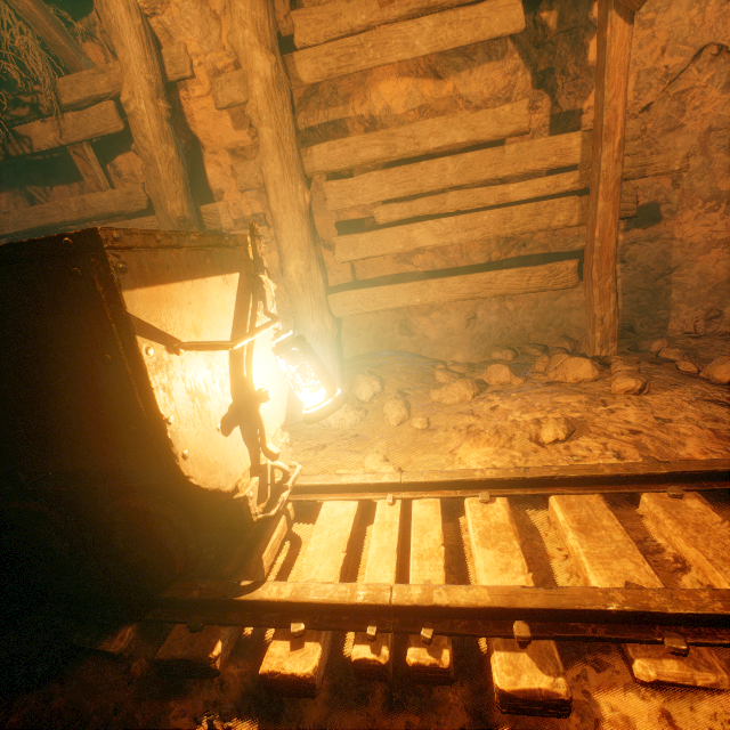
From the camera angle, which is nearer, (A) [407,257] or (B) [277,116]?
(B) [277,116]

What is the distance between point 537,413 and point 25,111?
5.45m

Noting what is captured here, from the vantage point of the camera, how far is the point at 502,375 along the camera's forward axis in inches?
135

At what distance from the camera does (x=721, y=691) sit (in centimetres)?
103

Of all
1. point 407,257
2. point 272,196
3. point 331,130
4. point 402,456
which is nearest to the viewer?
point 402,456

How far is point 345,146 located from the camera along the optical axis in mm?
3270

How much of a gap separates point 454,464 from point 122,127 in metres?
4.27

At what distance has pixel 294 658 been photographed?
1.26m

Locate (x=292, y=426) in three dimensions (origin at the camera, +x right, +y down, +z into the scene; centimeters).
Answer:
(-68, 57, 343)

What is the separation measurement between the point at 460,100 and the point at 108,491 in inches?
155

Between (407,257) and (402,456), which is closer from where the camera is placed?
(402,456)

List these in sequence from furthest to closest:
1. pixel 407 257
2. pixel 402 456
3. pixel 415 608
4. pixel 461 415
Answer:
pixel 407 257, pixel 461 415, pixel 402 456, pixel 415 608

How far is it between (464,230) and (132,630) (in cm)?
350

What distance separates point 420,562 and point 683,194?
162 inches

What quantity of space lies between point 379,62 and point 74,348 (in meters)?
3.32

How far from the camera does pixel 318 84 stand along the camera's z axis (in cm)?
344

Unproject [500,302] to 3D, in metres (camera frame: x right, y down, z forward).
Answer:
(1.56, -0.72, 4.21)

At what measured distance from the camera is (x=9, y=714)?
1.26 m

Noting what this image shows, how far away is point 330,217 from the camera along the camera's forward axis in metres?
4.03

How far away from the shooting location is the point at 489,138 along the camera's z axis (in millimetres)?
3084

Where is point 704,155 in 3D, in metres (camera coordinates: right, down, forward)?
(3.04, -1.88, 3.27)

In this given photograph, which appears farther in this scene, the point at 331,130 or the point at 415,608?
the point at 331,130

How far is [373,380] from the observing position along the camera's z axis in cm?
350
